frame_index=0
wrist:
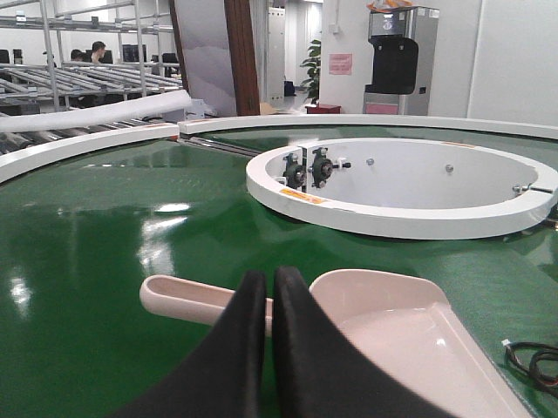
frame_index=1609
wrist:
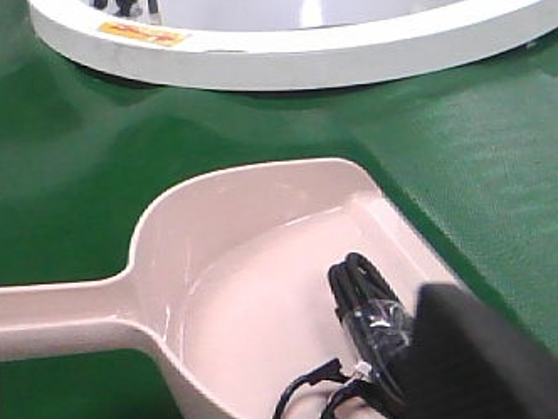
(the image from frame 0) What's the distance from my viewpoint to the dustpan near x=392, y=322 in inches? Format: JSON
{"value_in": 17}
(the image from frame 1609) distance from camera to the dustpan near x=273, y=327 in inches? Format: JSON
{"value_in": 16}
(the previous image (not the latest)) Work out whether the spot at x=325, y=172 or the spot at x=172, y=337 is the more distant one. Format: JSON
{"value": "spot at x=325, y=172"}
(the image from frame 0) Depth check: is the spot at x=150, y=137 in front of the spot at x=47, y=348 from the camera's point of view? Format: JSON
{"value": false}
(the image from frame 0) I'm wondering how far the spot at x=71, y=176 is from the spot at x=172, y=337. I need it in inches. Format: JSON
{"value_in": 25}
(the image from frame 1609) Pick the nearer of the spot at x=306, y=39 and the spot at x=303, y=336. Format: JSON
{"value": "spot at x=303, y=336"}
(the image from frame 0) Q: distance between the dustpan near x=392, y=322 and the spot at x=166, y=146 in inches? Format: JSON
{"value_in": 38}
